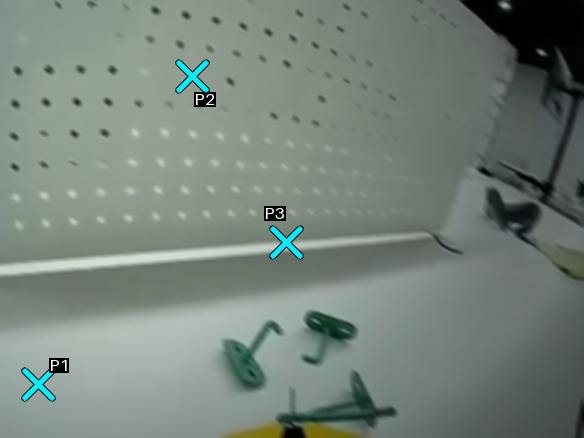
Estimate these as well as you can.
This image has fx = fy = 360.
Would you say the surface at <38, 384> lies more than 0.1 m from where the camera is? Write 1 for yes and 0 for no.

1

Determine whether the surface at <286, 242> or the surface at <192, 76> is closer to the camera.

The surface at <192, 76>

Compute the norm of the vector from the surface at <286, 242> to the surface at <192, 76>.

0.224 m

